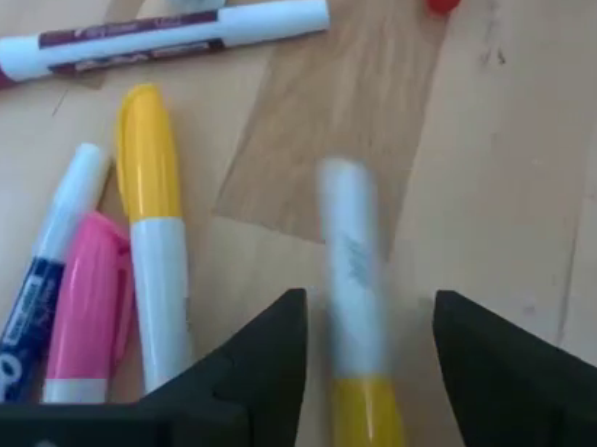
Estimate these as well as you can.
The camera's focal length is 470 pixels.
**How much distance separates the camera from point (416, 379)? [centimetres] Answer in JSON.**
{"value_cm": 10}

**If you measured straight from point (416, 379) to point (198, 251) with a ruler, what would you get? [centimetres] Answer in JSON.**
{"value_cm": 6}

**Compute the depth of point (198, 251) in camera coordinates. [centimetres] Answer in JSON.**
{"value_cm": 12}

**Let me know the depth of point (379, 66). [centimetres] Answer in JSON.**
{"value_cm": 13}

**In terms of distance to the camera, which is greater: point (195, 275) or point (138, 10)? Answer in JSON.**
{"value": "point (138, 10)"}

